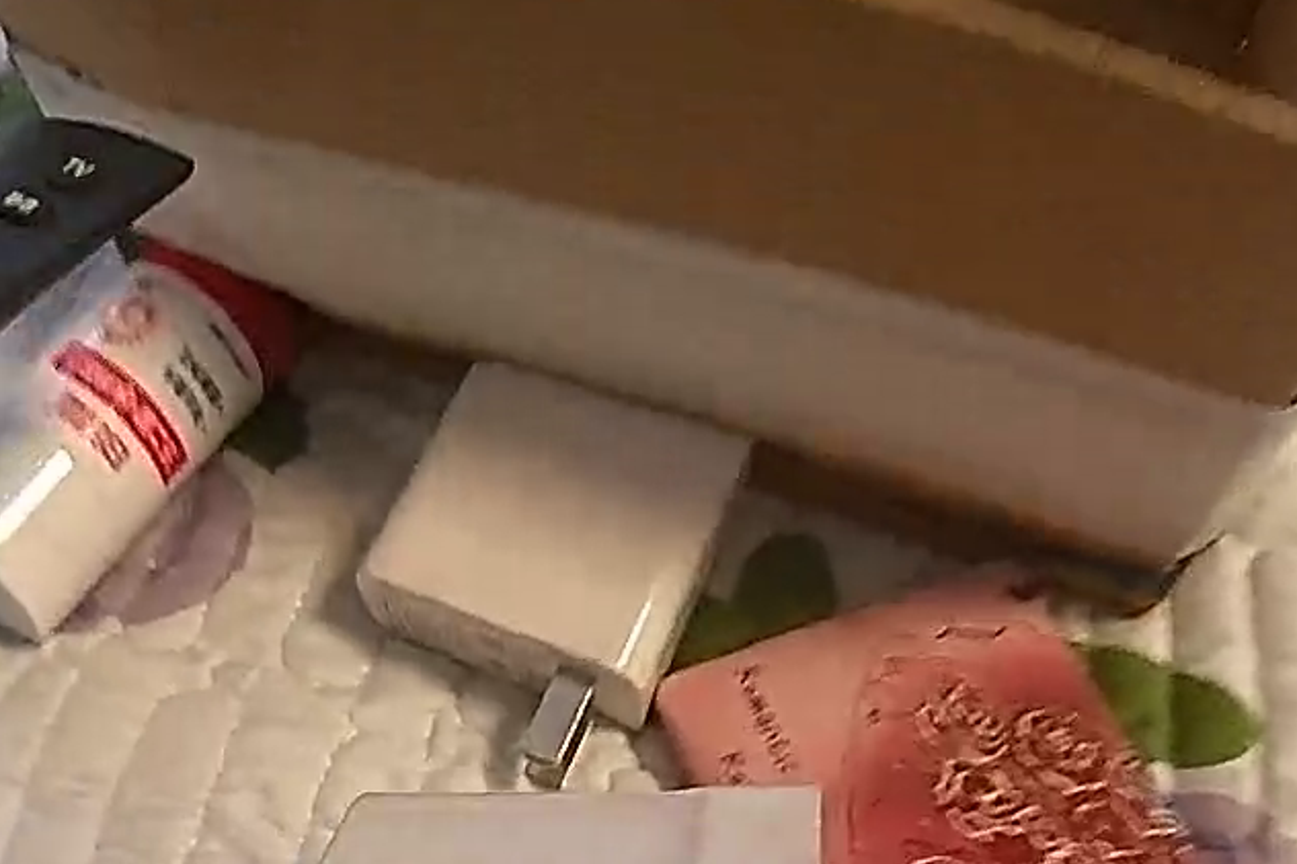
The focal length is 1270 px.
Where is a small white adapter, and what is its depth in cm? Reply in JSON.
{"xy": [546, 542], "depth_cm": 19.5}
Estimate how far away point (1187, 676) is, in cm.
19.0
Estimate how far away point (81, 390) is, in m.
0.203
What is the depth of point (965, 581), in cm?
20.1
